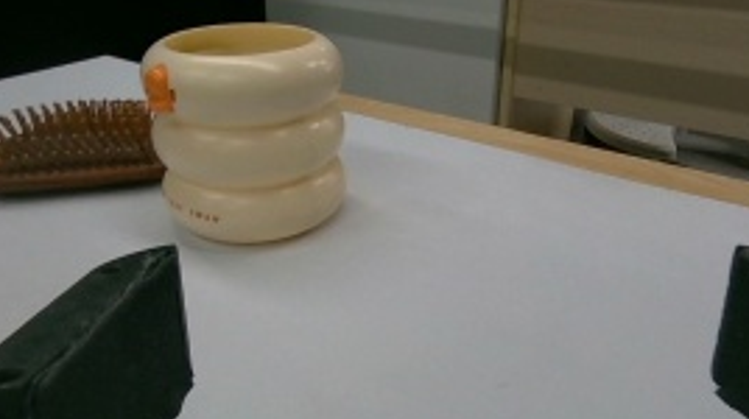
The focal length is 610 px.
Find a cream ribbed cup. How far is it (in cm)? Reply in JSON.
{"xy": [250, 132], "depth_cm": 29.3}
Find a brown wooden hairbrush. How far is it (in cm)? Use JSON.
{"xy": [15, 152], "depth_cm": 37.4}
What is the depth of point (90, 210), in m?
0.36
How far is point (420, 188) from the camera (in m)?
0.39
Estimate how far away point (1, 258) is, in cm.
31.2
